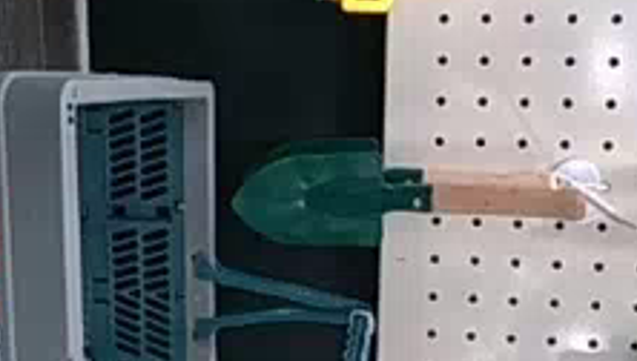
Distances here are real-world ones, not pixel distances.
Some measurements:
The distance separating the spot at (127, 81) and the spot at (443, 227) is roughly 0.263 meters.
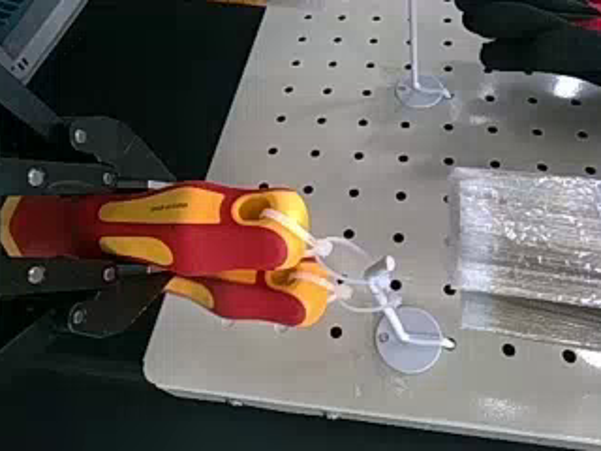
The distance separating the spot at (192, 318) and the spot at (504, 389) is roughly 0.164 meters.
